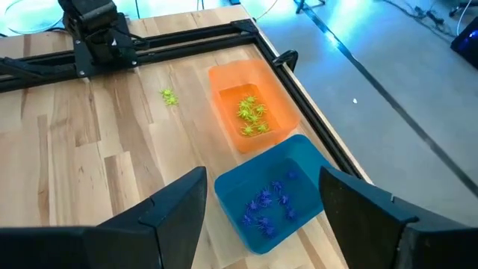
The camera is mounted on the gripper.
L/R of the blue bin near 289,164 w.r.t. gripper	Right
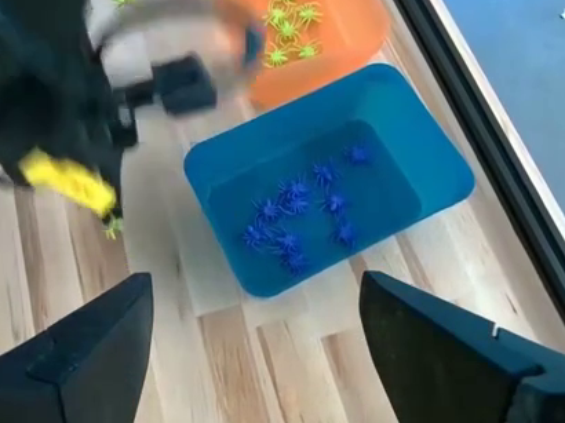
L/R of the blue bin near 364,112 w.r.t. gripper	Right
